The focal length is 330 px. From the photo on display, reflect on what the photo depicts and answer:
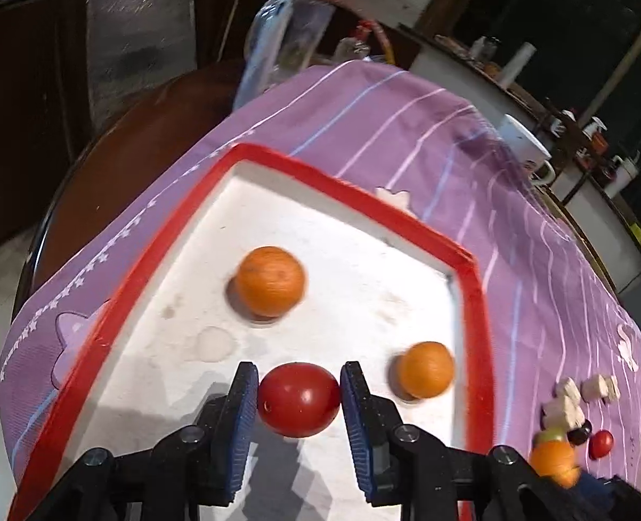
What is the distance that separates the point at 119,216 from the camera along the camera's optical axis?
0.628 ft

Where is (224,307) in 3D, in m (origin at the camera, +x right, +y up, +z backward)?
(-0.051, -0.024, -0.166)

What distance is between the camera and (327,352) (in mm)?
174

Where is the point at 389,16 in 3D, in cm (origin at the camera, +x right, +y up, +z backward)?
(35.1, 118.9, -124.3)

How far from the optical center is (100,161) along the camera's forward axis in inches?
9.10

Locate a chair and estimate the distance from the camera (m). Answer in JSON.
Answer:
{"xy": [141, 39], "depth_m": 0.383}

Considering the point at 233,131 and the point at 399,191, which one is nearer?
the point at 233,131

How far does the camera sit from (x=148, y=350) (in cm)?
13.6

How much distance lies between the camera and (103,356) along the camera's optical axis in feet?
0.38

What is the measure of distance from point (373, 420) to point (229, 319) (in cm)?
10.2

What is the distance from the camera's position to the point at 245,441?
83mm

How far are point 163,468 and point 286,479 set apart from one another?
87 millimetres

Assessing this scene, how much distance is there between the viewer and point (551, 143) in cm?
121.3

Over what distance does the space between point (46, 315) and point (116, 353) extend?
63 millimetres

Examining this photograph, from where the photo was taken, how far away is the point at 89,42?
312 mm

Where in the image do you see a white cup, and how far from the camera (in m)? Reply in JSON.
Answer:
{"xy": [522, 141], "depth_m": 0.418}

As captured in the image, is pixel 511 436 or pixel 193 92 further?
pixel 193 92

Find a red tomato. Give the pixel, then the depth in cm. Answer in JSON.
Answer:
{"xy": [299, 398], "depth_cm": 10.5}

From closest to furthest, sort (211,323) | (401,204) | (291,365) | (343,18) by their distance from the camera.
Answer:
(291,365) → (211,323) → (401,204) → (343,18)

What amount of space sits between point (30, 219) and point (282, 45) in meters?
0.98
